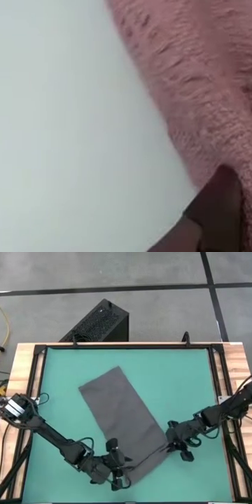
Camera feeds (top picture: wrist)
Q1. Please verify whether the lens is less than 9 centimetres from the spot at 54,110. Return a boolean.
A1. False

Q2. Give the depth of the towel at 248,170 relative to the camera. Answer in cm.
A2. 8.7 centimetres

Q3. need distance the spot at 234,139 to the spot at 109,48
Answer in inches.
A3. 4.3 inches

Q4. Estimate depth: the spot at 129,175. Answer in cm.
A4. 16.0 centimetres

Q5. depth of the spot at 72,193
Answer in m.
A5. 0.172 metres

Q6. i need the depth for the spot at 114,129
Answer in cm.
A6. 17.2 centimetres

